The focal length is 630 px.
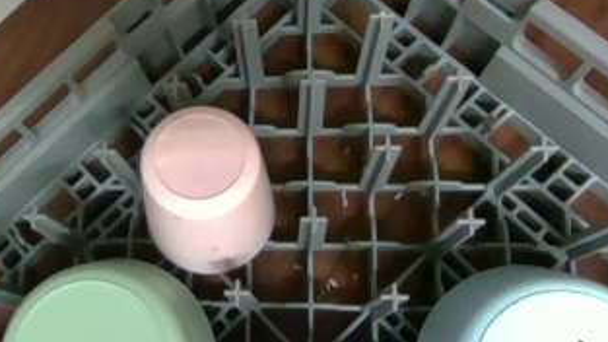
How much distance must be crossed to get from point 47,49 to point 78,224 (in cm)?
15.1

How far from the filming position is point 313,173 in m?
0.416

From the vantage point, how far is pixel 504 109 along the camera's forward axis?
16.73 inches

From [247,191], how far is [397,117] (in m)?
0.166

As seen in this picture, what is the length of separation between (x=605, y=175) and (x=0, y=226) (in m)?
0.373

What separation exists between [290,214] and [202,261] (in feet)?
0.282

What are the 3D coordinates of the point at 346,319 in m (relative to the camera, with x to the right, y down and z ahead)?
(0.024, 0.090, 0.388)

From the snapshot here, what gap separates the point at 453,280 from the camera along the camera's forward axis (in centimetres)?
39.4

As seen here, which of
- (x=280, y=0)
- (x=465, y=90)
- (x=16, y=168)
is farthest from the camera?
(x=280, y=0)

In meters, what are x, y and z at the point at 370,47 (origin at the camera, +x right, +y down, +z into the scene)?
(0.038, -0.075, 0.402)

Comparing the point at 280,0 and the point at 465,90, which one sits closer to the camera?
the point at 465,90

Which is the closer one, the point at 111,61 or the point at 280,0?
the point at 111,61

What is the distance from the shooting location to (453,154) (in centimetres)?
42.6

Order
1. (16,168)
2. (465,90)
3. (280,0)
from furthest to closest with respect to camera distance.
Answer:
(280,0)
(465,90)
(16,168)

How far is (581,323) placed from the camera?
311mm

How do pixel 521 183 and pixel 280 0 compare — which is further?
pixel 280 0

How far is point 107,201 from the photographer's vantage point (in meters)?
0.408

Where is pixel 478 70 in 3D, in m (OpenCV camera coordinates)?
(0.107, -0.063, 0.425)

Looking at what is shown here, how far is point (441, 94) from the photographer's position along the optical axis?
397mm

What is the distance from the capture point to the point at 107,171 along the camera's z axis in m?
0.415

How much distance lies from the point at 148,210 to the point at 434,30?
232 mm

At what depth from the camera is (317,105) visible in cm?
39.9

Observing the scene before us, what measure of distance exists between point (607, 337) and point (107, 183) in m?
0.290
